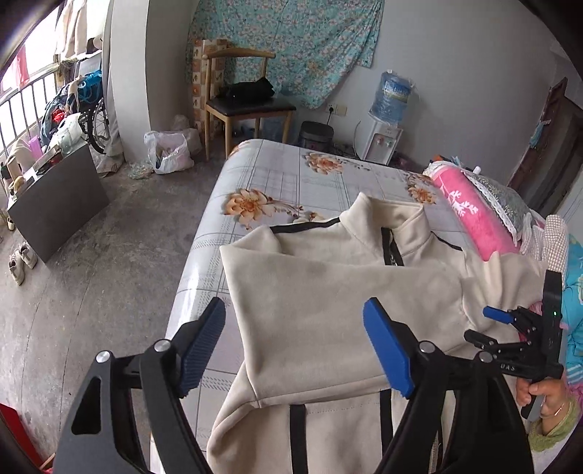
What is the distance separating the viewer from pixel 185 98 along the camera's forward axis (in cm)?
125.2

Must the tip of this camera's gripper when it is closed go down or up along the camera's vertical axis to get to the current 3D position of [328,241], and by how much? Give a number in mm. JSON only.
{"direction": "up", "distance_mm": 41}

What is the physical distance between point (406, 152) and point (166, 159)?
6.242ft

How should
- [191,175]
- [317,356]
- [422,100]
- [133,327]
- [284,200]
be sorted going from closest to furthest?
[317,356] → [284,200] → [133,327] → [191,175] → [422,100]

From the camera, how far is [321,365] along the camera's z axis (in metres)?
0.22

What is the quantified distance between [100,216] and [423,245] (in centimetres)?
137.8

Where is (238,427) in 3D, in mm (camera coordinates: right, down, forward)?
(-53, 179, 163)

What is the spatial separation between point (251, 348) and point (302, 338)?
0.06 metres

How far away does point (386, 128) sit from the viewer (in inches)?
54.13

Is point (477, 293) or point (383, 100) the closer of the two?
point (477, 293)

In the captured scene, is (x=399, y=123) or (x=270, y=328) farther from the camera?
(x=399, y=123)

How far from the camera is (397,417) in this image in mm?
185

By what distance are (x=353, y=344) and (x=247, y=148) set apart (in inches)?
18.88

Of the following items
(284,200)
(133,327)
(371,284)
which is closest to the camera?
(371,284)

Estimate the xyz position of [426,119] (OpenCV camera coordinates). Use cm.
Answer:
(116.1, -109.5, 144.7)

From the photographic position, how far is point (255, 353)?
0.21 m

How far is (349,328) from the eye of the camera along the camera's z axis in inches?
10.22

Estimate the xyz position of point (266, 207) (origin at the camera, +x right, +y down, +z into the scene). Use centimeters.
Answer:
(-4.3, -6.5, 37.8)

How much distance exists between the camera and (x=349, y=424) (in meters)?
0.18

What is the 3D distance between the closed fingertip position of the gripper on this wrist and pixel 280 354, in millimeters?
118

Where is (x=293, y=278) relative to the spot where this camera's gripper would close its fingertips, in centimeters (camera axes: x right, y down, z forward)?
(0.2, 0.7, 15.5)

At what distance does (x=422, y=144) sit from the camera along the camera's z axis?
1638mm

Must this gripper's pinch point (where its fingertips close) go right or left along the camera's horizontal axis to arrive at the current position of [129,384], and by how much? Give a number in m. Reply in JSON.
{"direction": "left", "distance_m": 0.062}

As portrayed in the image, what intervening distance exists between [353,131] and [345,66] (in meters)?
0.57

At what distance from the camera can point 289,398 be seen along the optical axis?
188 millimetres

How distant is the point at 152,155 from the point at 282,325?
1324 mm

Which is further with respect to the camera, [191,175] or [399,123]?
[399,123]
